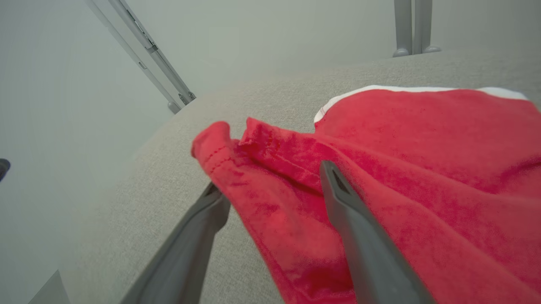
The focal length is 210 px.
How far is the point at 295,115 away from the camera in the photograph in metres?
0.28

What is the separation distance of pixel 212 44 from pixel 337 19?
0.50m

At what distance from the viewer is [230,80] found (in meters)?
0.94

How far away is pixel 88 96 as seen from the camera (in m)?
0.80

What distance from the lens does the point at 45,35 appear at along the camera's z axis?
2.212 ft

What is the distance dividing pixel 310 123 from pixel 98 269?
327 millimetres

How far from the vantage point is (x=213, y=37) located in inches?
31.82

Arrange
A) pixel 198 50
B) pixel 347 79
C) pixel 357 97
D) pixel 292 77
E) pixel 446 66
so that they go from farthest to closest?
pixel 198 50, pixel 292 77, pixel 347 79, pixel 446 66, pixel 357 97

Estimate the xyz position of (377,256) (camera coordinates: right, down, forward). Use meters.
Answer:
(0.031, 0.031, 0.061)

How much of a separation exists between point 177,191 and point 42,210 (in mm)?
815

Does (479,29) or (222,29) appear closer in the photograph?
(479,29)

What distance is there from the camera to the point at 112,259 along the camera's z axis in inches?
9.88

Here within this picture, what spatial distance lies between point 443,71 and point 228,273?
0.30 meters

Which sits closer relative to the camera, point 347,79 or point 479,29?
point 347,79

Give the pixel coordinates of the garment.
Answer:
[422, 148]

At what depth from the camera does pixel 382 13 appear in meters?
0.51

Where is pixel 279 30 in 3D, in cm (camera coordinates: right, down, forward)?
(2.9, -38.7, 66.6)

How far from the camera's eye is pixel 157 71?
1.02m
